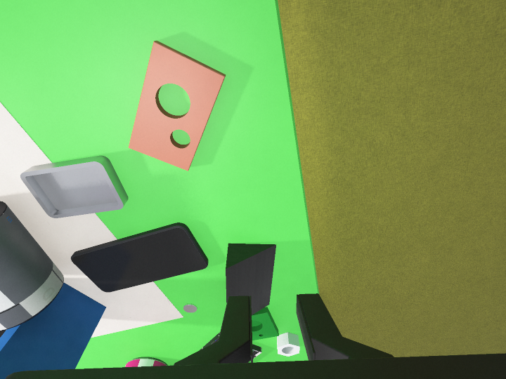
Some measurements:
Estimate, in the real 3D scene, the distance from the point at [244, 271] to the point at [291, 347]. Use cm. 20.1 centimetres
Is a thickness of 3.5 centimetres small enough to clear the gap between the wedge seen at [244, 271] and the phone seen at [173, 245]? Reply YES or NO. NO
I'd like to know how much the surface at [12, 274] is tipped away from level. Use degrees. 65°
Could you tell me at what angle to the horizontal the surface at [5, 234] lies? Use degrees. 90°
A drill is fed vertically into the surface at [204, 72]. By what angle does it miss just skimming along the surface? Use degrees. 90°
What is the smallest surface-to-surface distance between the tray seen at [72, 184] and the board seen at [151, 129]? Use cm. 2.8 centimetres
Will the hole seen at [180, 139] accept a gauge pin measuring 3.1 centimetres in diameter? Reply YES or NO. NO
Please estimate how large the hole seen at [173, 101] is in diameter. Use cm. 2.7 centimetres
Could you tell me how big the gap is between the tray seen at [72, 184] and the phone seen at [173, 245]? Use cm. 4.0 centimetres
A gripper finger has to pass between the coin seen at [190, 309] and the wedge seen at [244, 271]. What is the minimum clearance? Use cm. 4.5 centimetres
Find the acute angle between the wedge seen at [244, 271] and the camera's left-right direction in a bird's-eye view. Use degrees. 88°
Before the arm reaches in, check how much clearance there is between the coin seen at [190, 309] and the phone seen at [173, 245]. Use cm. 6.2 centimetres
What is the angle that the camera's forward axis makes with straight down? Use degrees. 32°
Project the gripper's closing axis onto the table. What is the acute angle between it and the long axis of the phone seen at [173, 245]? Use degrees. 19°
